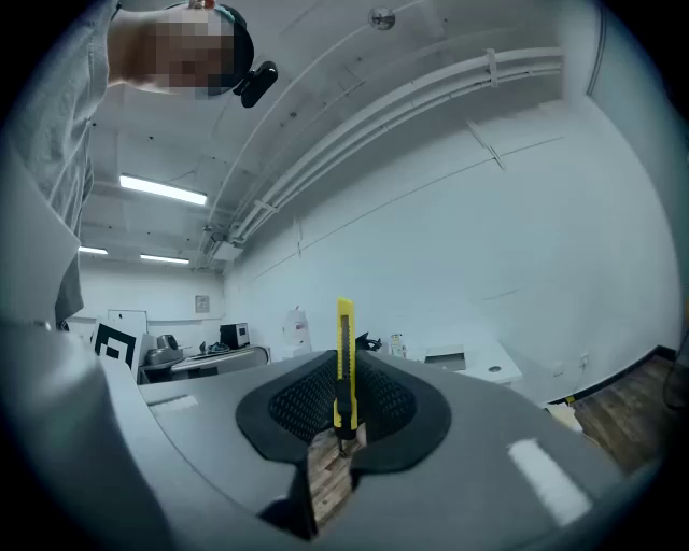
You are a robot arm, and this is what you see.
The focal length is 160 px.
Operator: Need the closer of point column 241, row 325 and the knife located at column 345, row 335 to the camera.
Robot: The knife located at column 345, row 335
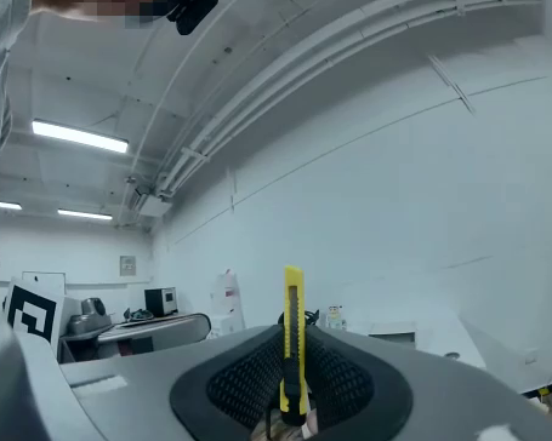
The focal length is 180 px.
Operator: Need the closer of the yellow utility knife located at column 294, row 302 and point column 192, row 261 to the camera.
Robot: The yellow utility knife located at column 294, row 302
